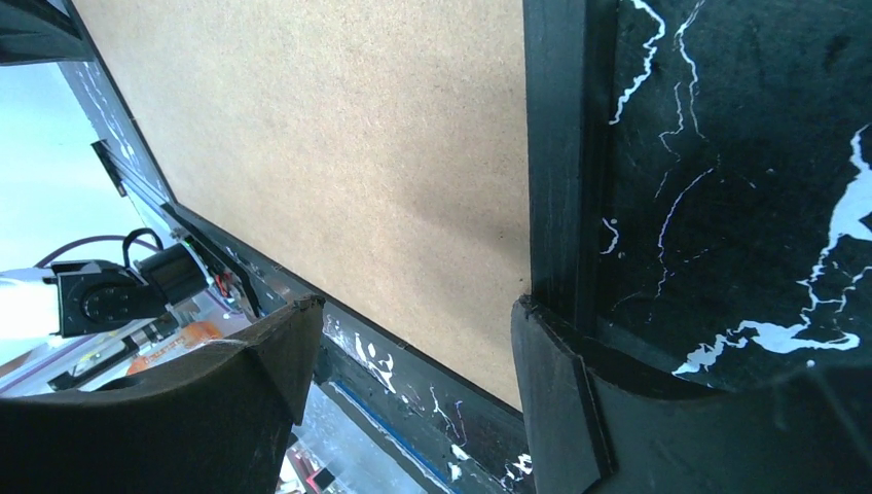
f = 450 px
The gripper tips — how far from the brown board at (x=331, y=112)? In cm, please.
The distance separating the brown board at (x=331, y=112) from the fingertips is 8.9 cm.
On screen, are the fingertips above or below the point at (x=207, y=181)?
In the photo, the fingertips are below the point at (x=207, y=181).
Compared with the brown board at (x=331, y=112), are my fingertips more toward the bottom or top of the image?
The fingertips are nearer the bottom of the image than the brown board at (x=331, y=112).
